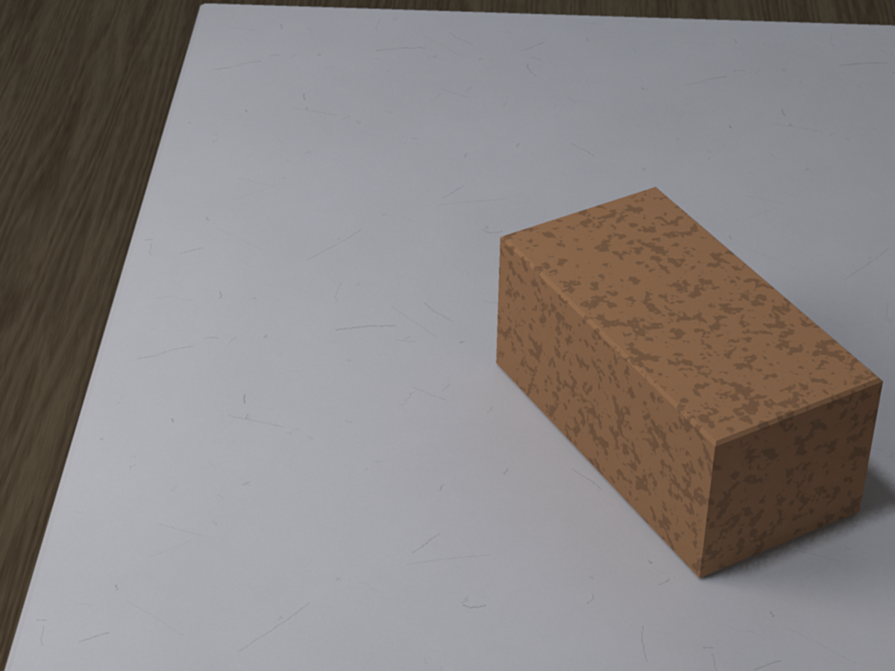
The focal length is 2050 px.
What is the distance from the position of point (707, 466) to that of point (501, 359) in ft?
0.313

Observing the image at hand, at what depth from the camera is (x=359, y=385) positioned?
1.799 ft

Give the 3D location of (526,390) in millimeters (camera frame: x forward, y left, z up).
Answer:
(544, -21, -15)

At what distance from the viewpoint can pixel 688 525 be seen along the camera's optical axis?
0.488 m

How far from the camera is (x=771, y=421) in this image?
472mm

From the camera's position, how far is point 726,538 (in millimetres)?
487

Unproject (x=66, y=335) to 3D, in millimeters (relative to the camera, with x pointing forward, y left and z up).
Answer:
(1904, 355, 0)

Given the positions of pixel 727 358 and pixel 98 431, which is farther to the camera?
pixel 98 431

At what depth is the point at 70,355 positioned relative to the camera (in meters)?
1.880

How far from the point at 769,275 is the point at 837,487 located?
0.106 meters

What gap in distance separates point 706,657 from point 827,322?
0.447ft

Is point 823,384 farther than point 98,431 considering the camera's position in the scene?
No

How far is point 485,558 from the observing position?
19.55 inches

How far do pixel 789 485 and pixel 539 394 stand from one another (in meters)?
0.078

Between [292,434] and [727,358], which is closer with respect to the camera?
[727,358]

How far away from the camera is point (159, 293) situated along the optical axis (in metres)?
0.580

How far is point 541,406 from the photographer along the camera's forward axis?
0.539m

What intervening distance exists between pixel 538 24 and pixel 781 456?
267mm

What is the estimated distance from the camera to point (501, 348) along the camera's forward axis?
55.0cm

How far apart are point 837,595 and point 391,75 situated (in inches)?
10.45

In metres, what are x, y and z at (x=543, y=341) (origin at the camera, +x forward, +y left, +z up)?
(0.526, -0.025, -0.002)
